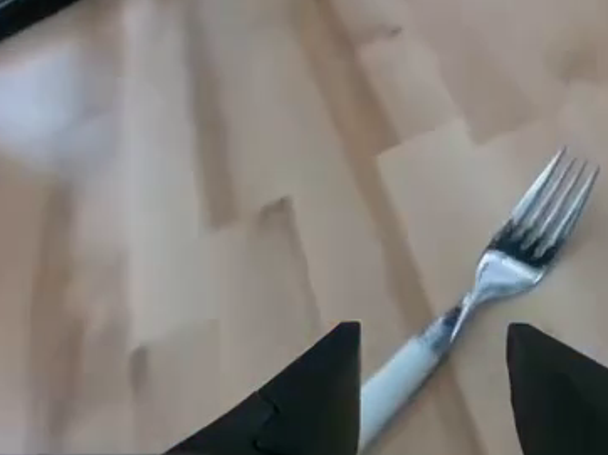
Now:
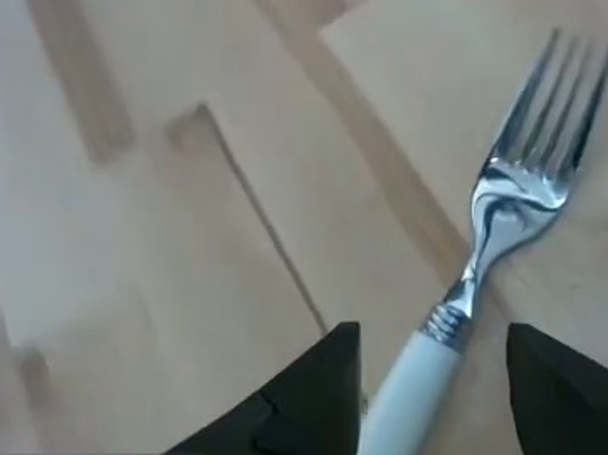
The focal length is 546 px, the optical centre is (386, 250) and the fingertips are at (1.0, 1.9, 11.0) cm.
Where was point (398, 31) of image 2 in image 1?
[429, 164]
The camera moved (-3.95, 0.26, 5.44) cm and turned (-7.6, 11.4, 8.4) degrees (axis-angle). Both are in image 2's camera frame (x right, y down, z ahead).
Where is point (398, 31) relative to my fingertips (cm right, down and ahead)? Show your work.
Match in image 1: (429, 164)
Lens distortion: small
Without the rotation = (429, 164) rotated by (7.6, -11.4, -8.4) degrees = (301, 89)
Shift in x = 301 - 398 = -97 px
Pixels from centre = 301 - 386 = -85 px
Depth = (focal length * move right - pixels from centre * move ahead) / shift = (546 * (-3.95) - (-85) * 5.44) / (-97) = (-2156.7 - (-462.4)) / (-97) = -1694.3 / (-97) = 17.5 cm
Right of the camera = (x - centre x) * depth / focal length = (398 - 386) * 17.5 / 546 = 0.4 cm
Down from the camera = (y - centre y) * depth / focal length = (31 - 250) * 17.5 / 546 = -7.0 cm
From the fingertips = (right, down, depth) - fingertips = (0.4, -7.0, 17.5) - (1.0, 1.9, 11.0) = (-0.6, -8.9, 6.5) cm
Between the fingers? no
